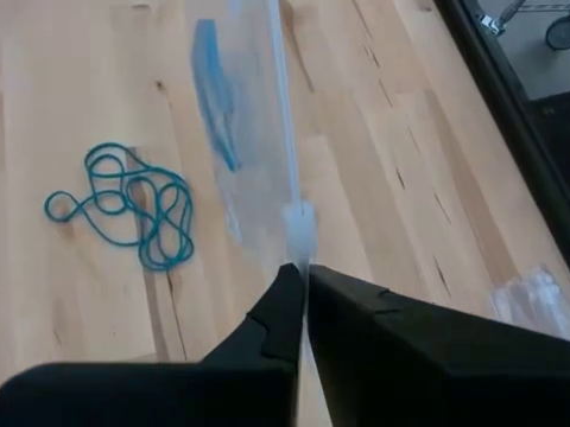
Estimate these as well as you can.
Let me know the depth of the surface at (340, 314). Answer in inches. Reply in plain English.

The range from the camera to the surface at (340, 314) is 3.0 inches.

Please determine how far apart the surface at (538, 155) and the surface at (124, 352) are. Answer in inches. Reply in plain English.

As the crow flies, the surface at (538, 155) to the surface at (124, 352) is 15.7 inches.

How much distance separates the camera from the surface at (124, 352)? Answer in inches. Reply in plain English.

Judging by eye, the surface at (124, 352) is 10.1 inches from the camera.

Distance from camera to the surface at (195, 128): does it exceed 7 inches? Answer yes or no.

yes

